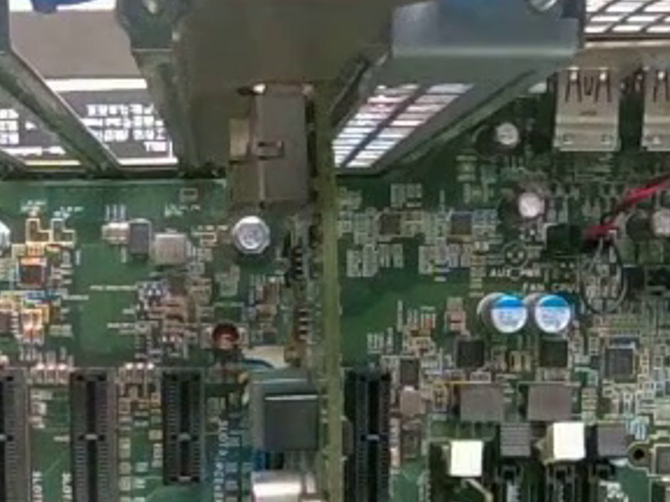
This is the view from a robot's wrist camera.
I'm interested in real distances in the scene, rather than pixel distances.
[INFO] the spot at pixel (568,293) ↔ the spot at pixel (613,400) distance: 26 millimeters
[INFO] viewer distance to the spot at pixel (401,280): 210 millimeters
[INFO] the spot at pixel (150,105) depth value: 140 millimeters
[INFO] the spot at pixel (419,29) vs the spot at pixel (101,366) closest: The spot at pixel (419,29)
